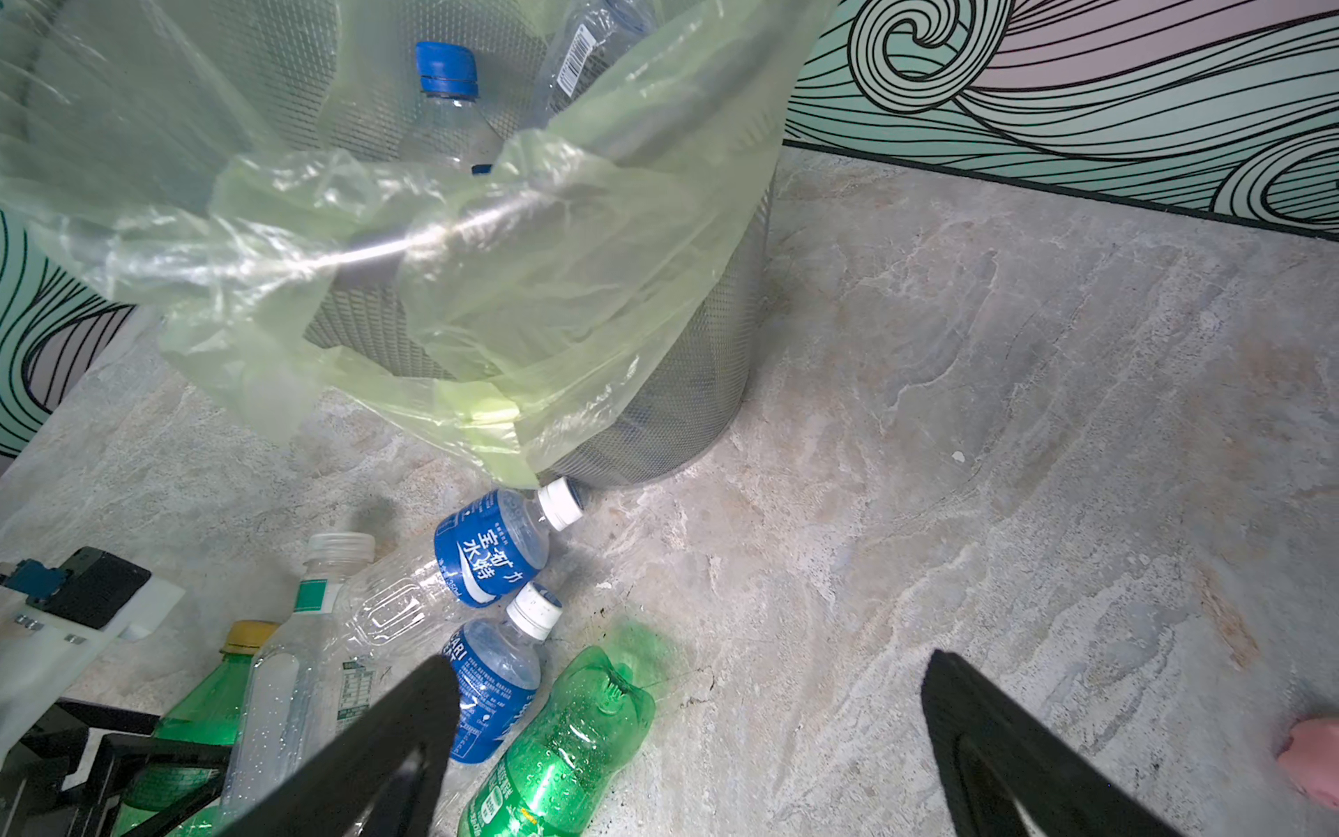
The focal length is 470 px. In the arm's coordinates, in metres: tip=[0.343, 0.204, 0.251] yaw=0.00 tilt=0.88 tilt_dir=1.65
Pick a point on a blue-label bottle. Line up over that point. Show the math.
Blue-label bottle: at (492, 546)
Going straight down, the gripper lands at: (720, 644)
Offset right in the picture ≈ -0.140 m
Offset up in the picture ≈ 0.055 m
Picture right, in the arm's axes = (cos(yaw), sin(yaw)) = (cos(0.00), sin(0.00)) = (1.000, 0.000)
Picture up, in the arm's axes = (-sin(yaw), cos(yaw)) = (0.000, 1.000)
Move = offset right × picture right + offset up × picture up = -0.140 × (1.000, 0.000) + 0.055 × (0.000, 1.000) = (-0.140, 0.055) m
New position = tip + move = (0.343, 0.204) + (-0.140, 0.055) = (0.203, 0.259) m
Length of the move = √((-0.140)² + 0.055²) = 0.150 m
Lined up before moving (within 0.02 m)? 0.150 ≥ 0.02, so no
